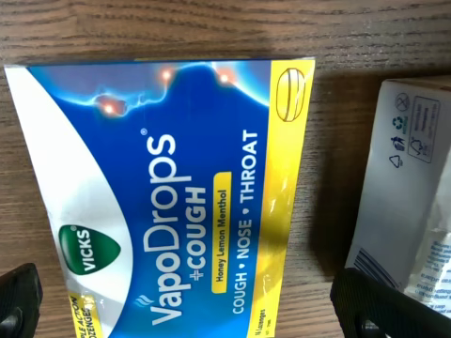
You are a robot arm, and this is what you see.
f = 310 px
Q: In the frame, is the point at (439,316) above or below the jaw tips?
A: Below
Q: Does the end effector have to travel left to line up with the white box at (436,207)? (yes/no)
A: No
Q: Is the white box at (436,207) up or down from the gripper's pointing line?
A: Up
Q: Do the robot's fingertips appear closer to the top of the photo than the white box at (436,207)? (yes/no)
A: No
